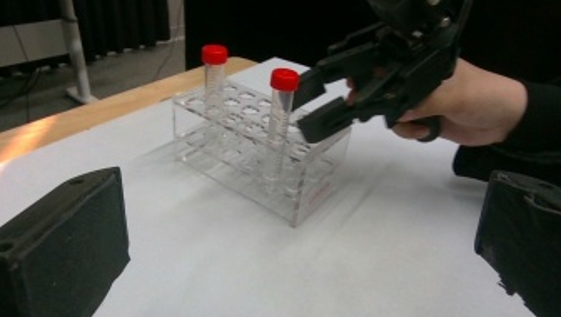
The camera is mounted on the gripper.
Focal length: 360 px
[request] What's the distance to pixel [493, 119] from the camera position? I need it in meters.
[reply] 0.322 meters
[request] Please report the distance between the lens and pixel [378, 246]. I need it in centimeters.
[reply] 31.3 centimeters
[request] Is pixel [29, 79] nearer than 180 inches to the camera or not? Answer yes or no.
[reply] Yes
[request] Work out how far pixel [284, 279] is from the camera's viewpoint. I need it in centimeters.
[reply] 27.1 centimeters
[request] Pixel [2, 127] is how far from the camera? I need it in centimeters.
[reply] 150.9 centimeters
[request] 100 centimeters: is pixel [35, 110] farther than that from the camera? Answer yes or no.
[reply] Yes
